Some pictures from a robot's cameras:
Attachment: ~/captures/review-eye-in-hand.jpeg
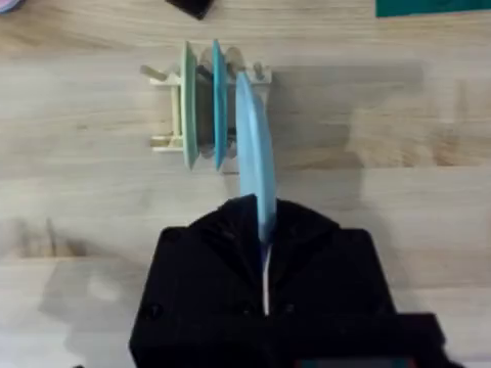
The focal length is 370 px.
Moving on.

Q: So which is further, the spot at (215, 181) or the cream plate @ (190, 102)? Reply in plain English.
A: It would be the spot at (215, 181).
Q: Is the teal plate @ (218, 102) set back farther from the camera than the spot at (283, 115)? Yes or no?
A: No.
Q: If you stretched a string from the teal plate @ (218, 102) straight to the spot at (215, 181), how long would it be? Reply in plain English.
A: Approximately 13.8 centimetres.
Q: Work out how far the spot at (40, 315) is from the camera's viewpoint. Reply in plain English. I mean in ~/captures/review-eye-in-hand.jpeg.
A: That's 44.8 centimetres.
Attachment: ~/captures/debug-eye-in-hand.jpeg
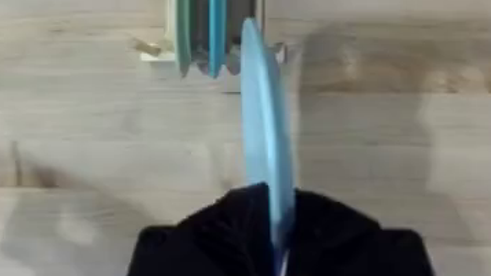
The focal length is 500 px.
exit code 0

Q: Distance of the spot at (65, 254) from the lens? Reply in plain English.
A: 48.8 centimetres or so.
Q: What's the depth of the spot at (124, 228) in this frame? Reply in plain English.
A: The spot at (124, 228) sits about 47.8 centimetres away.
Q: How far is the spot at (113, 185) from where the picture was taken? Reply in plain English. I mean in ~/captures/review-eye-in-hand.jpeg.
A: It's roughly 42.3 centimetres from the lens.
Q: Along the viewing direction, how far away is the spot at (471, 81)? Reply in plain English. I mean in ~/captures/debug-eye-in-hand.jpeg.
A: 42.7 centimetres from the camera.
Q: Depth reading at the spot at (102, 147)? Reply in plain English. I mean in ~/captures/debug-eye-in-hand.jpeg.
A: The spot at (102, 147) sits about 47.6 centimetres away.
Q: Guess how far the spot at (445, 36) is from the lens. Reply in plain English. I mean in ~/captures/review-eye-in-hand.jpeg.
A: Roughly 37.7 centimetres.
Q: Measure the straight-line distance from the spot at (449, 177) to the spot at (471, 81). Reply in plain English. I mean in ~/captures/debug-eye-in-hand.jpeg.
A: Roughly 8.6 centimetres in a straight line.
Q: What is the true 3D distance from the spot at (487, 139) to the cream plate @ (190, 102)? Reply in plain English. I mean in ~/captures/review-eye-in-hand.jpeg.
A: Straight line: 31.4 centimetres.
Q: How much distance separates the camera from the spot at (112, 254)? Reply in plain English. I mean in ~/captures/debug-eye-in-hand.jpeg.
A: It's about 48.2 centimetres away.
